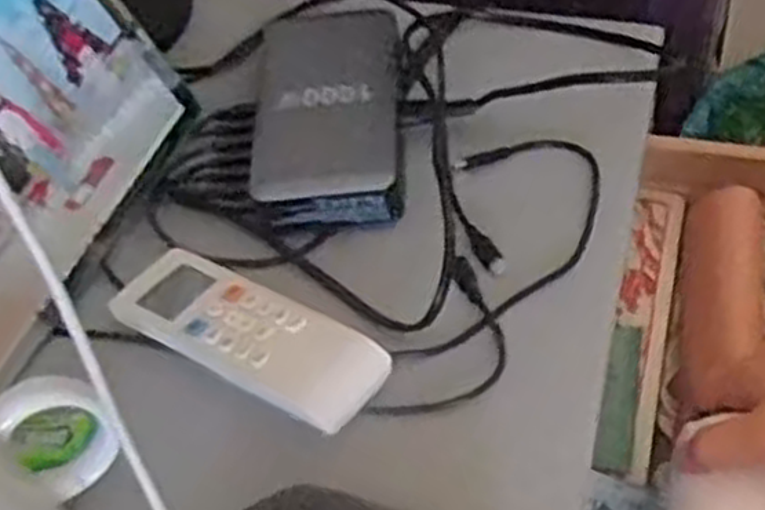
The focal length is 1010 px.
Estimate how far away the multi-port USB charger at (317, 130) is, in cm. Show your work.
Endpoints: (325, 13), (325, 225)
True size ≈ 10.9 cm
Size in the image = 225 - 13 = 212 px
Depth = focal length · true size / size in the image = 1010 · 10.9 / 212 = 51.9 cm
